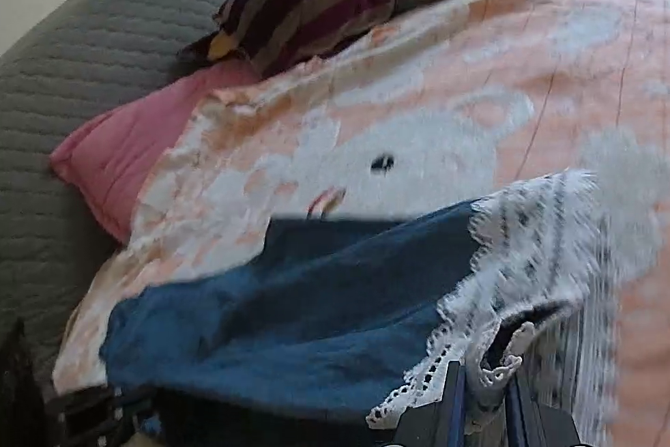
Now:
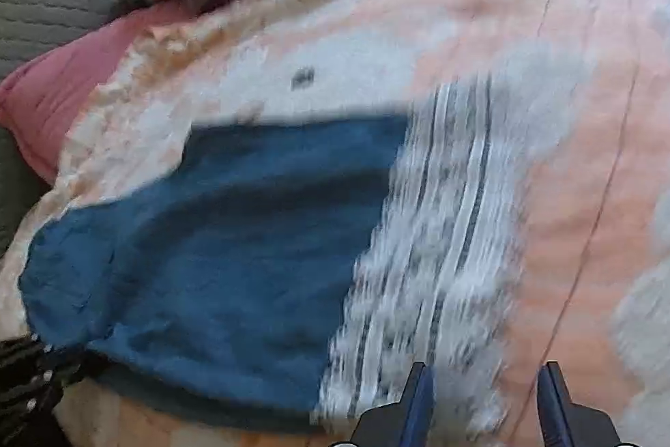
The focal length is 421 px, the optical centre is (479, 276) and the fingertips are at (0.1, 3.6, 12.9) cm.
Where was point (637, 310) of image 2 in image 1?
out of view
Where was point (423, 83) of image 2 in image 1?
[506, 181]
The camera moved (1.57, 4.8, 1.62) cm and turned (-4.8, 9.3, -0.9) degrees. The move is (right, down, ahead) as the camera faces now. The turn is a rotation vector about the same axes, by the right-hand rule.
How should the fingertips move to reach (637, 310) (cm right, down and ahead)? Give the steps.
In image 1: out of view, so can't triangulate
Depth ≈ 15.6 cm
Right of the camera ≈ 6.2 cm
Down from the camera ≈ 1.3 cm
Offset = (right, down, depth) - fingertips = (6.2, 1.3, 15.6) - (0.1, 3.6, 12.9) = (6.1, -2.3, 2.7) cm
Between the fingers? no
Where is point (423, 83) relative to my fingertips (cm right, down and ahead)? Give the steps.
In image 1: (506, 181)
Lens distortion: too large to triangulate
Depth ≈ 30.2 cm
Right of the camera ≈ -4.4 cm
Down from the camera ≈ -15.0 cm
Offset = (right, down, depth) - fingertips = (-4.4, -15.0, 30.2) - (0.1, 3.6, 12.9) = (-4.5, -18.6, 17.3) cm
Between the fingers? no
